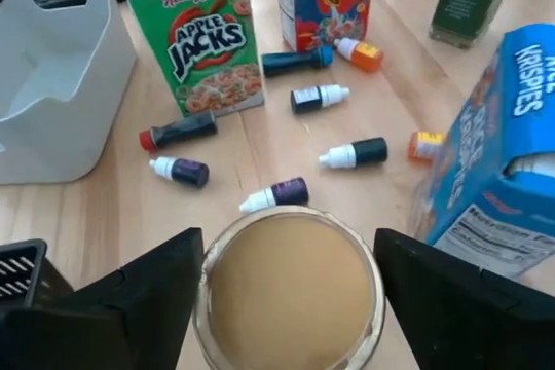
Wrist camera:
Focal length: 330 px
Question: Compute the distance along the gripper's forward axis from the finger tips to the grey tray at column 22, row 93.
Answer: 267 mm

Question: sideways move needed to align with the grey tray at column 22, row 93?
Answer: 266 mm to the left

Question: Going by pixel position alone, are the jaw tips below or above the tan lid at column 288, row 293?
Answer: above

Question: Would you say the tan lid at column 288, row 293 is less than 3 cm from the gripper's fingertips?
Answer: yes

